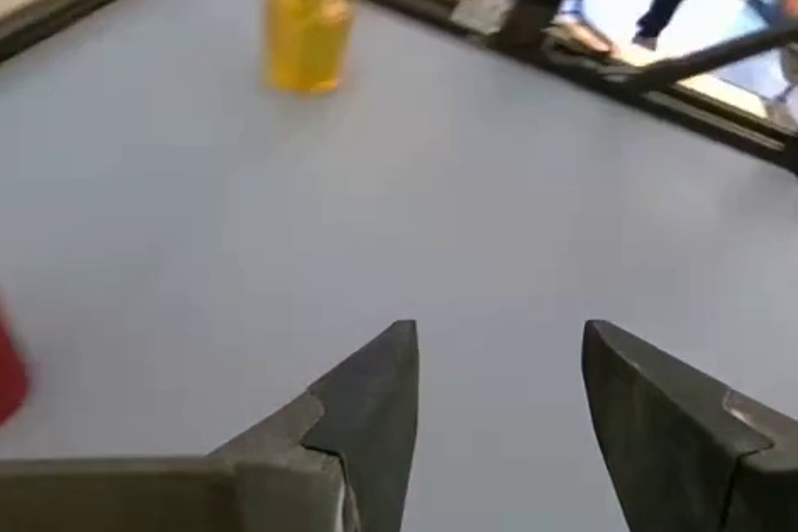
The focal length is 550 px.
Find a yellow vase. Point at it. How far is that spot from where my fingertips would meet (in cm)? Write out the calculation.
Where the fingertips would meet: at (502, 348), depth ≈ 11.0 cm
Yellow vase: at (307, 2), depth ≈ 43.0 cm
Ahead = object depth - fingertip depth = 43.0 - 11.0 = 32.0 cm
Right of the fingertips ≈ -12.3 cm
Down from the fingertips ≈ -21.6 cm
Straight-line distance = √(ahead² + right² + down²) = √(32.0² + (-12.3)² + (-21.6)²) = 40.5 cm
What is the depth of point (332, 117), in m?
0.467
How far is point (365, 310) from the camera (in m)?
0.350
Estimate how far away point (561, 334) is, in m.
0.385
